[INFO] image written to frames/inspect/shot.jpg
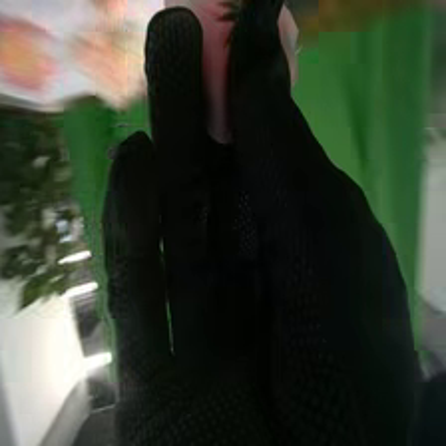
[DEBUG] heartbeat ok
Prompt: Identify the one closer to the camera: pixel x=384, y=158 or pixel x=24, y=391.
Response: pixel x=384, y=158

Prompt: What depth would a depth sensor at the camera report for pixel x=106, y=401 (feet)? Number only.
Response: 11.0

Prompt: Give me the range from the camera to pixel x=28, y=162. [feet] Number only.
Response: 7.3

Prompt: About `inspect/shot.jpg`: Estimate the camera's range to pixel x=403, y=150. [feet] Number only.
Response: 4.0

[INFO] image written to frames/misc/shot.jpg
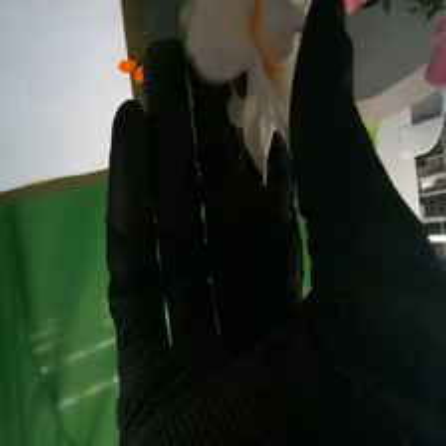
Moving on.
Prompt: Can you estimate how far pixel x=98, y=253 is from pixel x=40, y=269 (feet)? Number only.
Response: 0.7

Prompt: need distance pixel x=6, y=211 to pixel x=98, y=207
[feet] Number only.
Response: 1.1

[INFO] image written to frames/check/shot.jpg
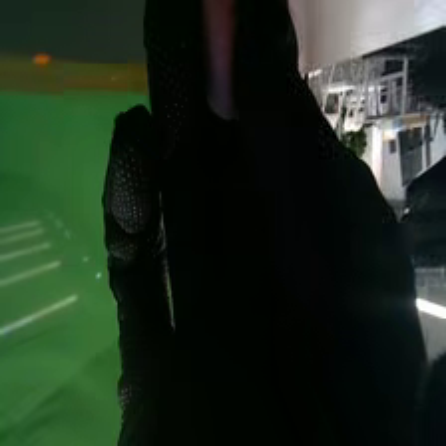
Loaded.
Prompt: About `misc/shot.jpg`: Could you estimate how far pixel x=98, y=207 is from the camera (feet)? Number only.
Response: 3.5

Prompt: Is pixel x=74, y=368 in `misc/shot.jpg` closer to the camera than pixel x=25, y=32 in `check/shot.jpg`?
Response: No.

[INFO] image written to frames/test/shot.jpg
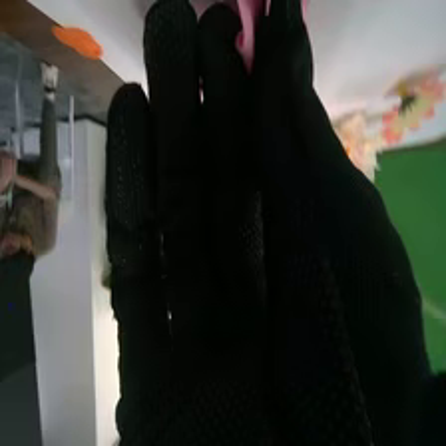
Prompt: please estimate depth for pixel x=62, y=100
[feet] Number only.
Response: 7.4

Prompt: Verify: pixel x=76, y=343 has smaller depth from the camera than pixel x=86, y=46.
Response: No.

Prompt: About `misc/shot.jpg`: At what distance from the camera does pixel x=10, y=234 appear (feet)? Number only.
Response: 3.1

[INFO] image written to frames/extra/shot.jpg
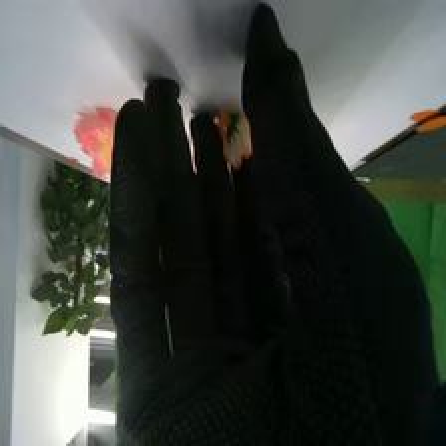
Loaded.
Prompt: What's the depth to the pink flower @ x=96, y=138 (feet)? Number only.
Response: 0.5

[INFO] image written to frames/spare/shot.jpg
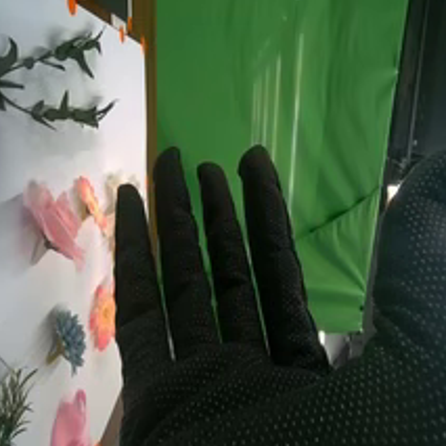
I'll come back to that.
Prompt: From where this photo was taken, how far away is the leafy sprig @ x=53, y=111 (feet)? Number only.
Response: 0.7

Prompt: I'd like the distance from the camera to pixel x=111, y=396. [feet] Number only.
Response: 1.2

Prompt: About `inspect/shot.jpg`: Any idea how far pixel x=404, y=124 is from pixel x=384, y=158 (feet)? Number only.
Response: 0.4

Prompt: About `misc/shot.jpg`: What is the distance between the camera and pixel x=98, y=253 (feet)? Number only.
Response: 3.5

